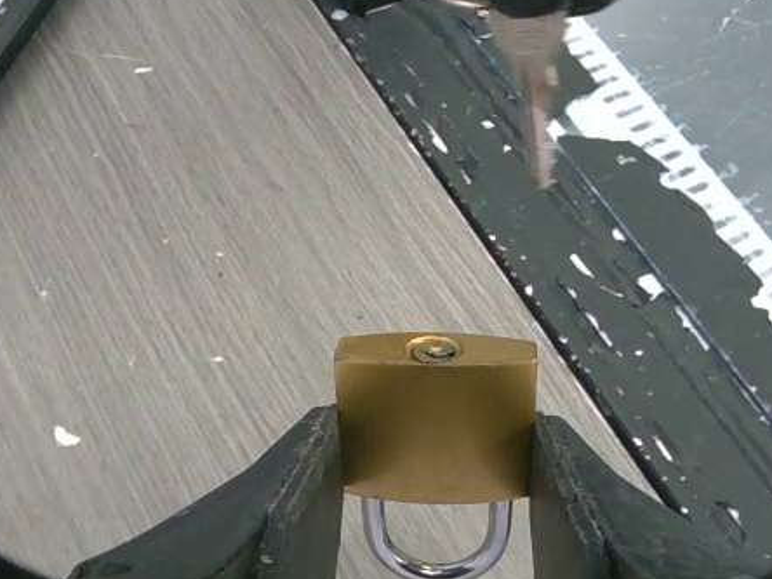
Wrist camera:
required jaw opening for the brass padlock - 0.04 meters.
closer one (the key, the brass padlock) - The key.
